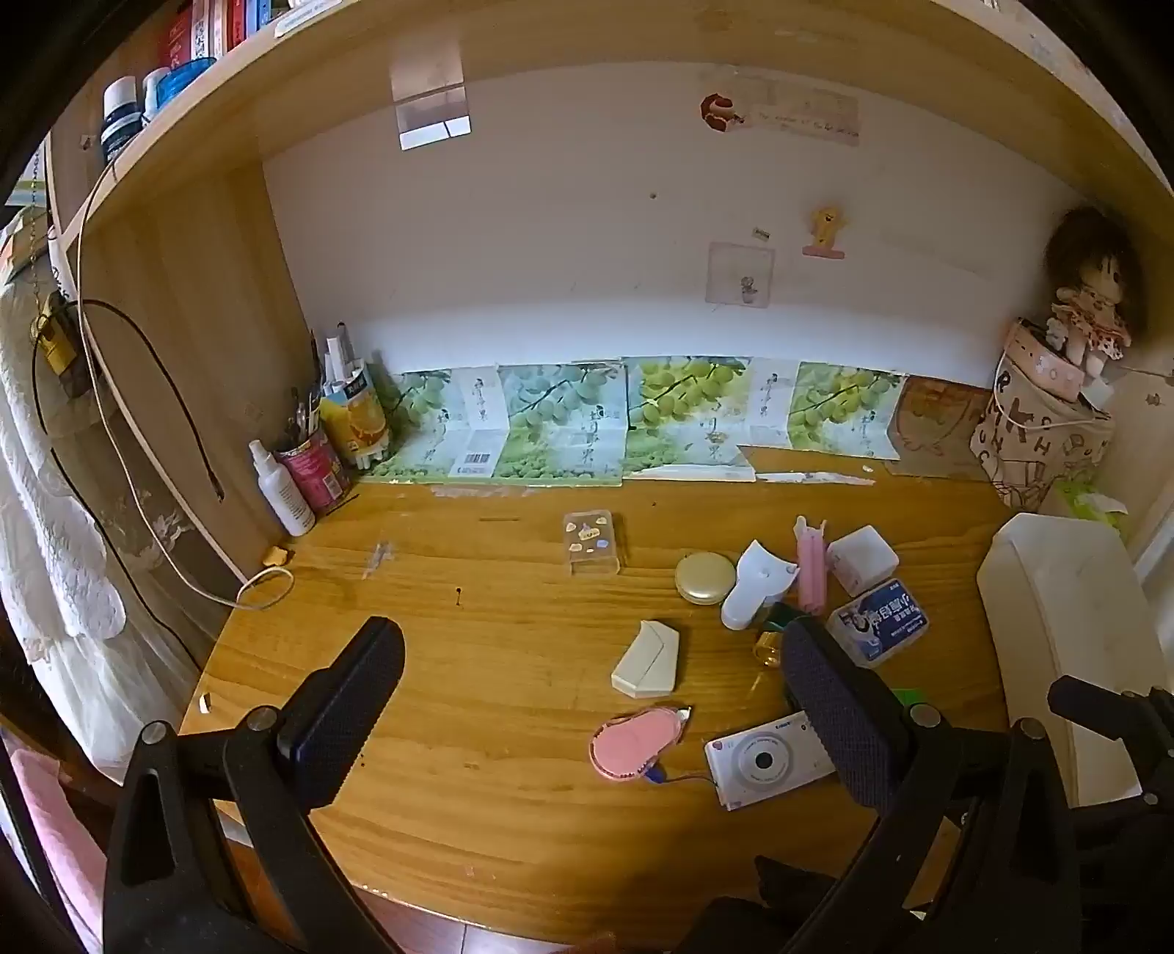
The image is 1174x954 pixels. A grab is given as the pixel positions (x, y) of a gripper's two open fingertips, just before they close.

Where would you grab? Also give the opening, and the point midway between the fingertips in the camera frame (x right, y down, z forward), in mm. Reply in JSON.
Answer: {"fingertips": [[592, 718], [677, 766]], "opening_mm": 74, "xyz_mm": [33, 184, 293]}

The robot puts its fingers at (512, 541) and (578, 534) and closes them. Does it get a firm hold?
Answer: No

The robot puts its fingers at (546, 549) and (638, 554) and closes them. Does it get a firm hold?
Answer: Yes

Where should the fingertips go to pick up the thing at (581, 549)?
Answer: [[556, 552], [625, 545]]

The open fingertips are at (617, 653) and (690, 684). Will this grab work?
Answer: Yes

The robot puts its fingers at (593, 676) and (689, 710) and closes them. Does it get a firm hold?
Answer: No

